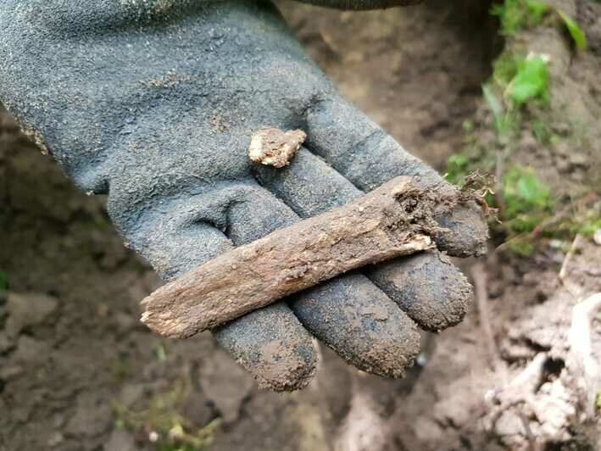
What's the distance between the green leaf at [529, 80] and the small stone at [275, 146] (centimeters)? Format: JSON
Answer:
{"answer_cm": 14.0}
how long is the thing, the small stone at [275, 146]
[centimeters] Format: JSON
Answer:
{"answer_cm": 2.3}
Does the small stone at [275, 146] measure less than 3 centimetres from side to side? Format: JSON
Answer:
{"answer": true}
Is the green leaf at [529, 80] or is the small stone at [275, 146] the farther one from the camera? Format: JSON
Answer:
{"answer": "green leaf"}
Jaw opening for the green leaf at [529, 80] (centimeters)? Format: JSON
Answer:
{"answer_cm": 1.7}
